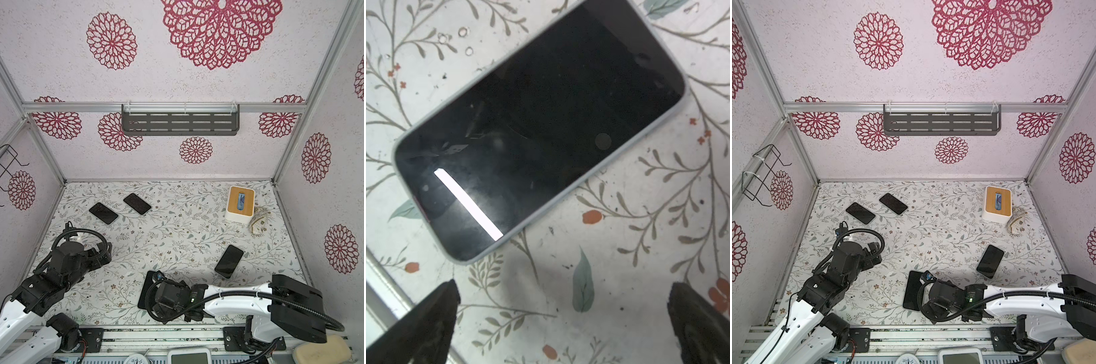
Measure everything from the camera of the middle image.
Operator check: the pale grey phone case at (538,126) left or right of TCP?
left

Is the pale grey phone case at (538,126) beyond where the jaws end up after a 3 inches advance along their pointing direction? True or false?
false

